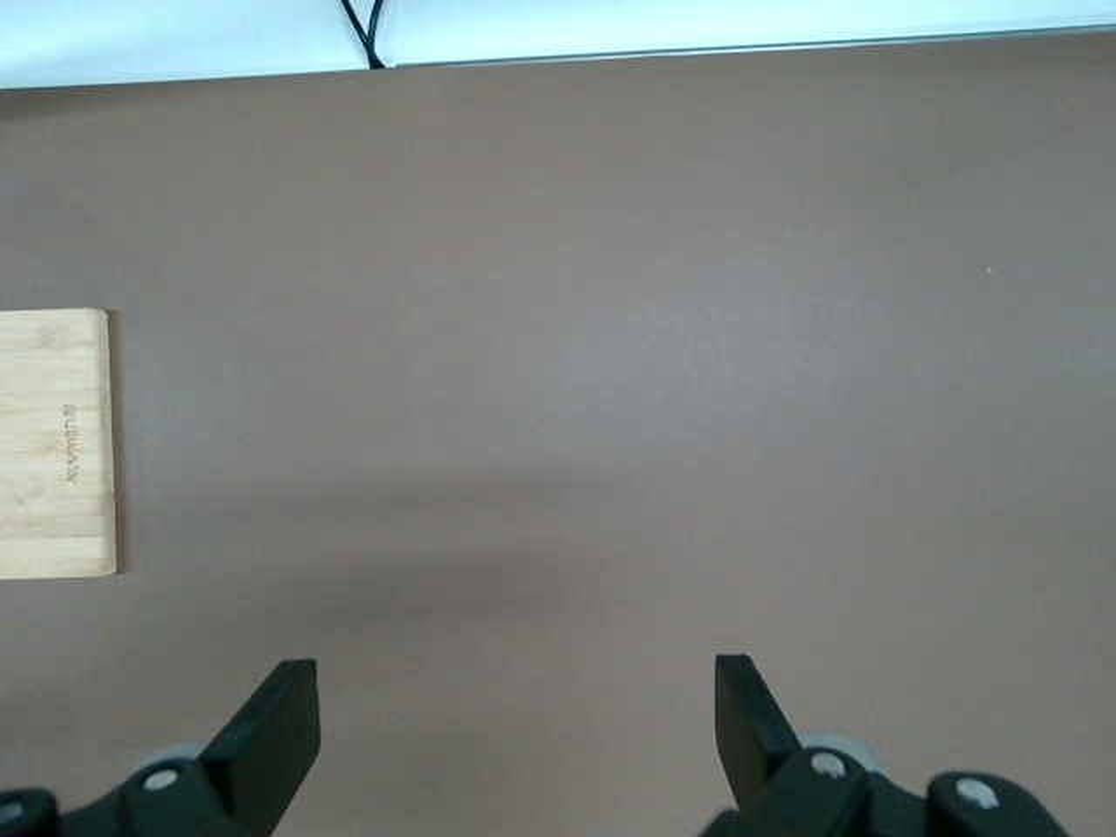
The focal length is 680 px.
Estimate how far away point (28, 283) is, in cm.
60.5
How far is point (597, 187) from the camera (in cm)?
59.4
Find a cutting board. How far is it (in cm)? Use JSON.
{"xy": [56, 408], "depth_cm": 59.0}
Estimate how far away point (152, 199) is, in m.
0.603
